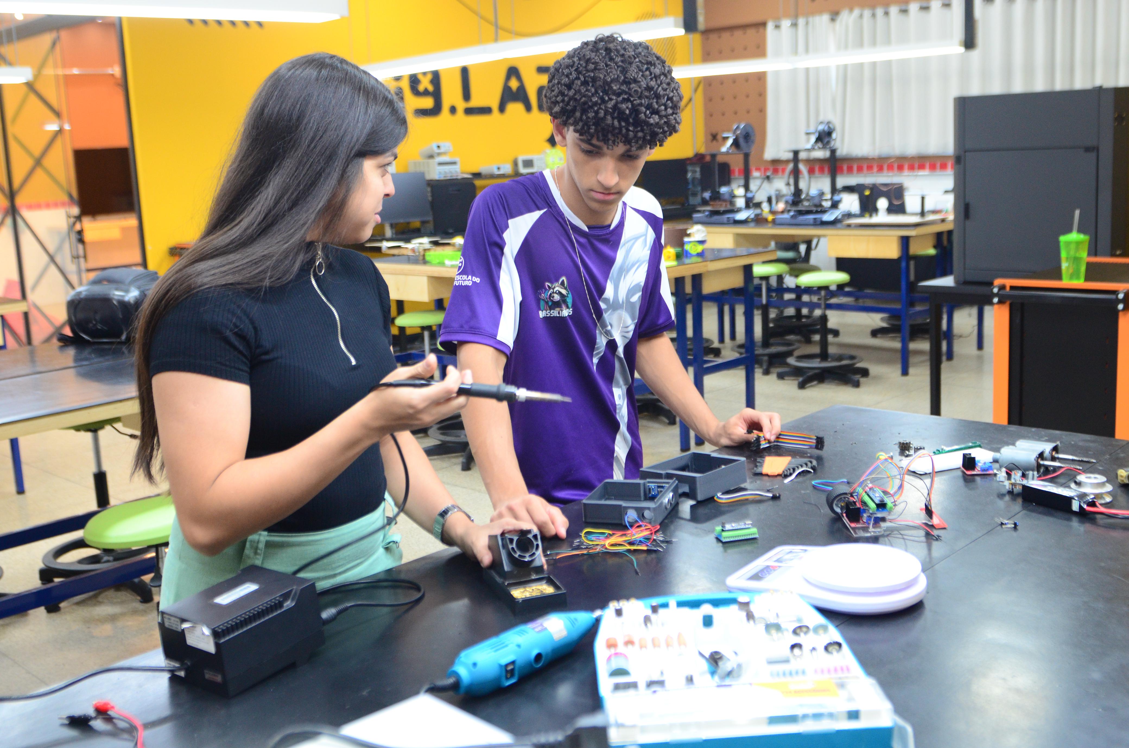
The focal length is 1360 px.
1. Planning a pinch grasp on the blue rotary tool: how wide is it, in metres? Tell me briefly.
About 0.04 metres.
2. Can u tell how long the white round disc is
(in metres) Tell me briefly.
0.12 metres or so.
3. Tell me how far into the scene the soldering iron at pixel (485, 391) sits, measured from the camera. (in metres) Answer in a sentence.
That's 1.39 metres.
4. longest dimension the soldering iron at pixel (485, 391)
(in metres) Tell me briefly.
Roughly 0.20 metres.
